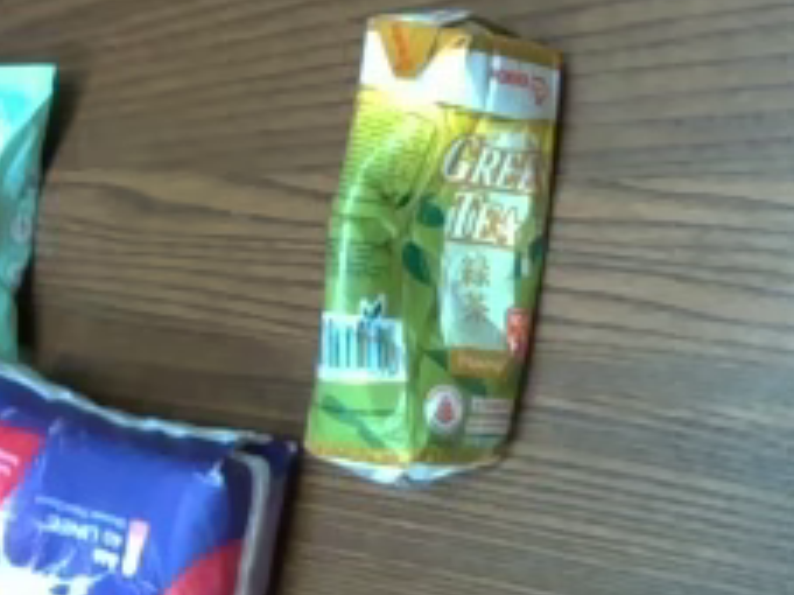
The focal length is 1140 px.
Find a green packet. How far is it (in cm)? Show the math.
Location: (449, 152)
Edge pixels: (410, 476), (463, 14)
Span in pixels = √((463 − 410)² + (476 − 14)²) = 465 px
Actual span ≈ 13.3 cm
Depth = focal length × actual span / span in pixels = 1140 × 13.3 / 465 = 32.6 cm
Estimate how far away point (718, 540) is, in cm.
34.1
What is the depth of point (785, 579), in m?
0.332
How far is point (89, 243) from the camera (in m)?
0.445
